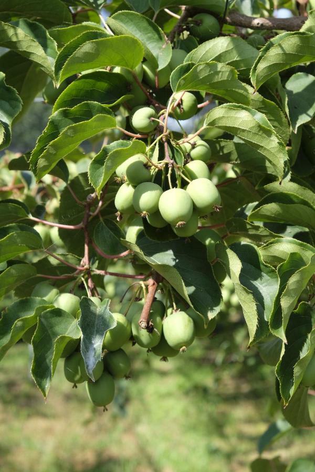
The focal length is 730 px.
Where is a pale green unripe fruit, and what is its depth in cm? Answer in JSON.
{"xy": [175, 206], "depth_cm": 47.2}
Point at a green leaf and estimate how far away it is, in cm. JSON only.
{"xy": [182, 271], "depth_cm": 53.1}
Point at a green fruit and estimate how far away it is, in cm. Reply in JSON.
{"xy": [179, 330], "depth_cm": 52.2}
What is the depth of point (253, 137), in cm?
48.5
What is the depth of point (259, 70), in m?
0.50
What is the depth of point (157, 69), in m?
0.54
